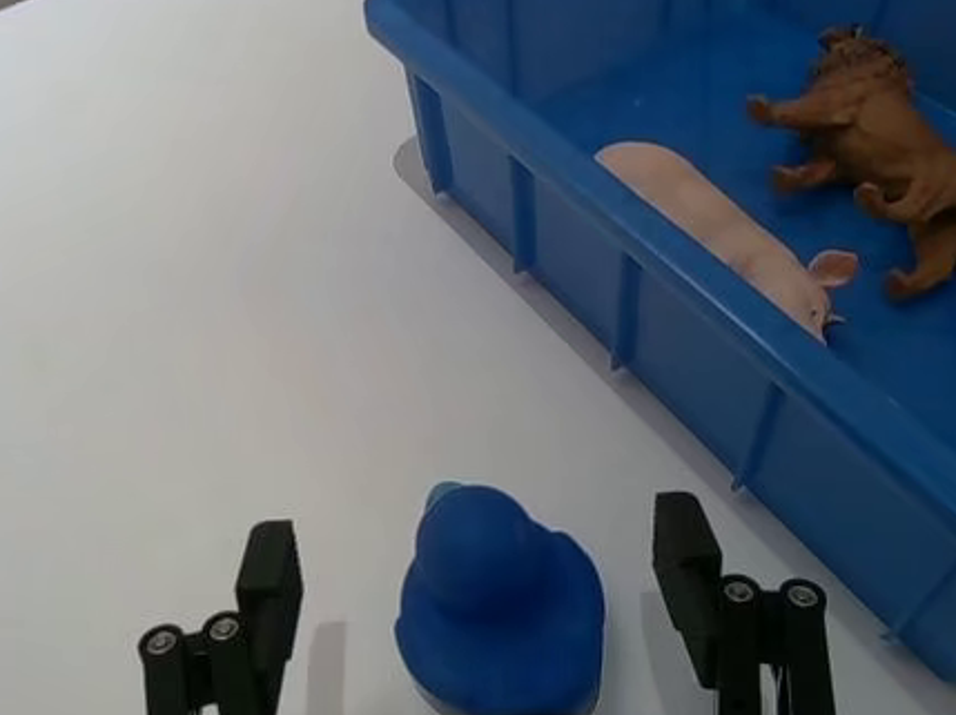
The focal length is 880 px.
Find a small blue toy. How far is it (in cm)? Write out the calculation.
Position in the image: (500, 600)
Edge pixels: (401, 591), (605, 616)
Size in the image = √((605 − 401)² + (616 − 591)²) = 206 px
Real size ≈ 4.3 cm
Depth = focal length × real size / size in the image = 880 × 4.3 / 206 = 18.4 cm
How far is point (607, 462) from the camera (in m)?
0.233
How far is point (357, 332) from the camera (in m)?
0.269
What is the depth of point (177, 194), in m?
0.317
